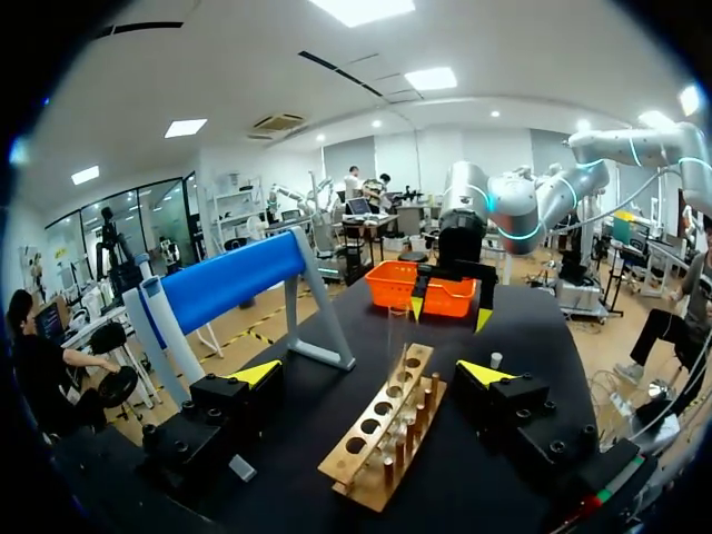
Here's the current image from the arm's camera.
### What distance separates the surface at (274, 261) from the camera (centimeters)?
32.9 centimeters

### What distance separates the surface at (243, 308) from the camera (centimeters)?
244.0 centimeters

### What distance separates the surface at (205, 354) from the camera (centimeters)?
164.0 centimeters

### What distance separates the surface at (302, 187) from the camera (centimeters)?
562.6 centimeters

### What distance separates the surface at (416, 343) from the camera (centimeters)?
49.4 centimeters

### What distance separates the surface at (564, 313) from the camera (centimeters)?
155.5 centimeters

